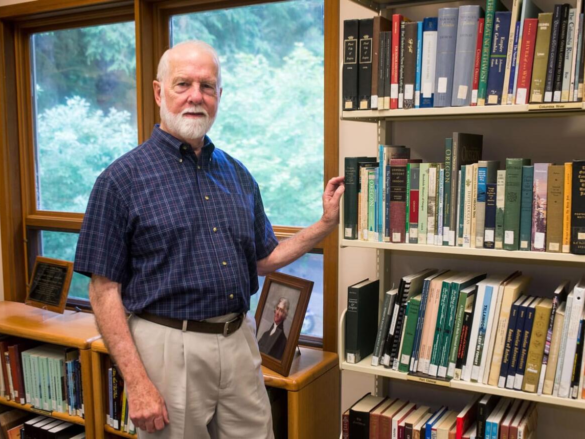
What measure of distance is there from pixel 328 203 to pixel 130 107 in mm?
1405

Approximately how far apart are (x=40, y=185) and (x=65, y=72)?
0.63 m

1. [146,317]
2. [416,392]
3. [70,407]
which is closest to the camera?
[146,317]

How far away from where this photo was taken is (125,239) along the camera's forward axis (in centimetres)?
163

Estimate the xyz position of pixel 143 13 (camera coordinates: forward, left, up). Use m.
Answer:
(2.59, 0.67, 0.92)

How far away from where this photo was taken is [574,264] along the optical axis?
5.70ft

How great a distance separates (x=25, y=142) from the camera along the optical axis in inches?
122

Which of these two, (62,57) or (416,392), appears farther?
(62,57)

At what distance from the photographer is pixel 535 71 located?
1.48m

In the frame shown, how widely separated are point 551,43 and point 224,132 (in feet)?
4.82

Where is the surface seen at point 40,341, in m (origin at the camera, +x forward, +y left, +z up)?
(2.63, 1.15, -0.55)

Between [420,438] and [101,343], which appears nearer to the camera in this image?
[420,438]

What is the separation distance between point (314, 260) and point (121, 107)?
1.25 meters

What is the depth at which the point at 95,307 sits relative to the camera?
162cm

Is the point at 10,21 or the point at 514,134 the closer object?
the point at 514,134

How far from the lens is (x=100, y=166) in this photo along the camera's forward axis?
9.54 ft

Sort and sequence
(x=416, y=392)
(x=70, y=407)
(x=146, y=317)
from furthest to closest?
(x=70, y=407)
(x=416, y=392)
(x=146, y=317)

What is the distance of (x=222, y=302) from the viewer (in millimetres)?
1675

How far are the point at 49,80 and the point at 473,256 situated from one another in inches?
92.6

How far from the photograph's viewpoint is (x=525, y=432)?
64.0 inches

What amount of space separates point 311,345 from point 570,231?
124 centimetres

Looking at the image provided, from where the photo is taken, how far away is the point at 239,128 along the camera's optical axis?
255 cm

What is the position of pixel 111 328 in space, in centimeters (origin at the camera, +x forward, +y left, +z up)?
(160, 50, -30)
